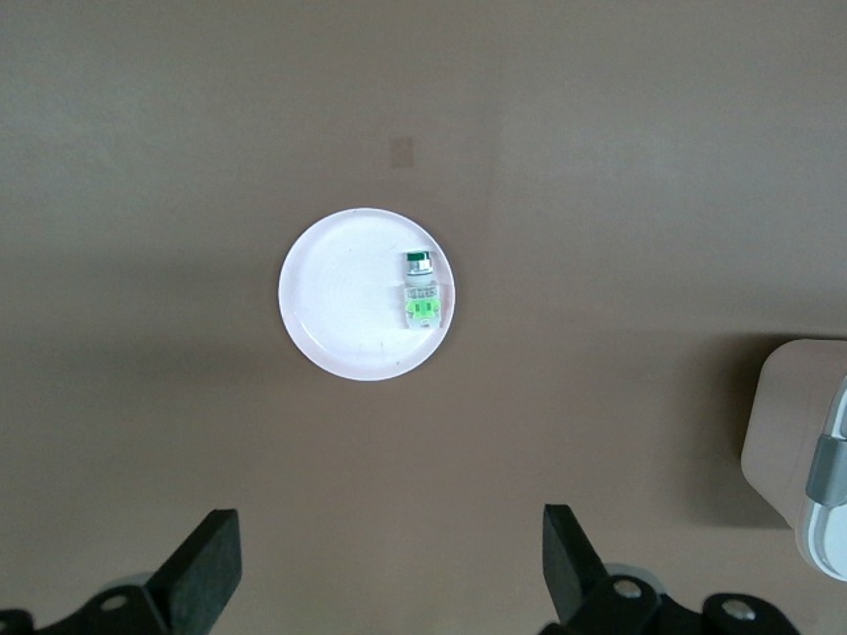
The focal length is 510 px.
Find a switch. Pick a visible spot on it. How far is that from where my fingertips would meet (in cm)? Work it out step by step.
Where the fingertips would meet: pixel (395, 516), depth ≈ 16.4 cm
Switch: pixel (420, 287), depth ≈ 53.1 cm
Forward = object depth − fingertip depth = 53.1 − 16.4 = 36.7 cm
Right of the fingertips ≈ 0.3 cm
Down from the fingertips ≈ -9.9 cm
Total distance = √(forward² + right² + down²) = √(36.7² + 0.3² + (-9.9)²) = 38.0 cm
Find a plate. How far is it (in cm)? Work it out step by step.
Location: (338, 304)
Opposite edges: (278, 294), (455, 294)
Size in the image = 455 − 278 = 177 px
Actual size ≈ 18.8 cm
Distance from the camera = focal length × actual size / size in the image = 510 × 18.8 / 177 = 54.2 cm
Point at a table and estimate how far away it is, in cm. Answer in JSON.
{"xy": [384, 562], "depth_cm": 63.4}
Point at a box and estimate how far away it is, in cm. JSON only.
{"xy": [796, 437], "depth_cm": 51.0}
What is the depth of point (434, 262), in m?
0.545
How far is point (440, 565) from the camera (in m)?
0.639
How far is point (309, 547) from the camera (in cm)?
62.4
